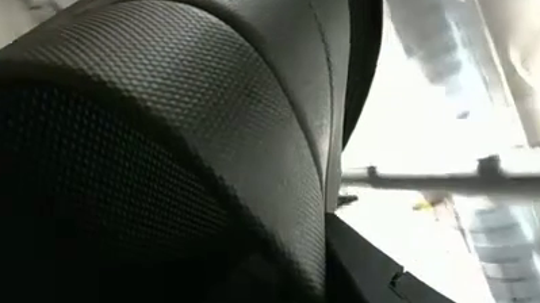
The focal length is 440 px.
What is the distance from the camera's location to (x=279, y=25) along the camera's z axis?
0.304ft

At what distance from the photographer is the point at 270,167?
0.074 meters

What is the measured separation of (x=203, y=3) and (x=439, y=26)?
241.8 cm

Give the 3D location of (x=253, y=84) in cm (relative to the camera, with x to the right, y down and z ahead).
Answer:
(-0.3, -1.2, 7.8)

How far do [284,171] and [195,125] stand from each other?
0.020 metres

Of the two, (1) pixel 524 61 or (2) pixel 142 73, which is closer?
(2) pixel 142 73

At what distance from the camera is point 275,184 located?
7.4 centimetres

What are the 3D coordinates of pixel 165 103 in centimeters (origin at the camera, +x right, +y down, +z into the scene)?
(-1.5, -0.7, 6.3)

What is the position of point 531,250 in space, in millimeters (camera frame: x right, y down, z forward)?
(1344, 512, 2214)

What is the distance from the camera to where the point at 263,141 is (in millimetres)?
75

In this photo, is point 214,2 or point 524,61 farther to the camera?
point 524,61

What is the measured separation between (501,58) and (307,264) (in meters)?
2.282

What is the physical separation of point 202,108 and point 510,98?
2.253m

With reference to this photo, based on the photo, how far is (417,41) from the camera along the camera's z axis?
2.393m

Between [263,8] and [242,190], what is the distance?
42 mm

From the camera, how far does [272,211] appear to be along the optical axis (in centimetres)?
7.1

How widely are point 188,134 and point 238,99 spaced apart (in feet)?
0.046

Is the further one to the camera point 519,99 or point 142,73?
point 519,99

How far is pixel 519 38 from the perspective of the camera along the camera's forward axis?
1936 millimetres

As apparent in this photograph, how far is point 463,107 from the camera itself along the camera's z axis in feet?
7.247

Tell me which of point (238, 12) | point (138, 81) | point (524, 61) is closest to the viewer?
point (138, 81)

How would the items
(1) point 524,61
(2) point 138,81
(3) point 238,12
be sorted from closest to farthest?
(2) point 138,81 → (3) point 238,12 → (1) point 524,61

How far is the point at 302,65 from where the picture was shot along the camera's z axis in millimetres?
95
